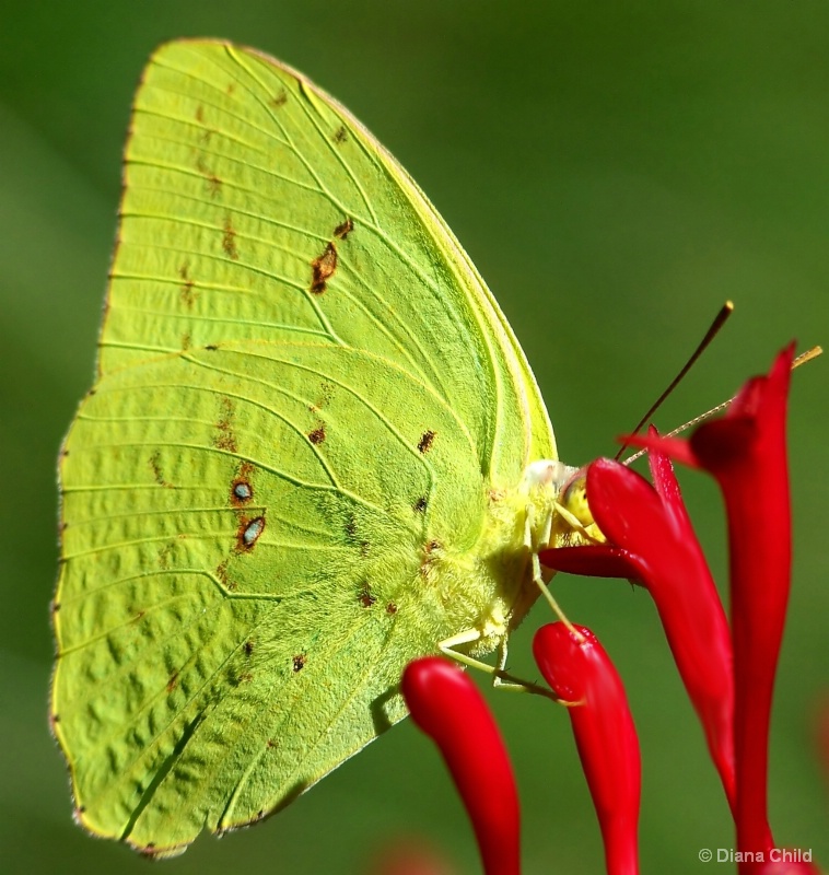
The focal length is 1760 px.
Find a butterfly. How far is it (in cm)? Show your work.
Pixel: (276, 456)
Opposite edges: (226, 828), (319, 90)
Span in the image = sqrt((319 - 226)**2 + (828 - 90)**2) = 744 px
True span ~ 4.6 cm
Depth = focal length * true span / span in the image = 1760 * 4.6 / 744 = 10.9 cm
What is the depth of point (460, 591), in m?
0.10
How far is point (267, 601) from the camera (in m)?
0.11
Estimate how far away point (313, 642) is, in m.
0.11
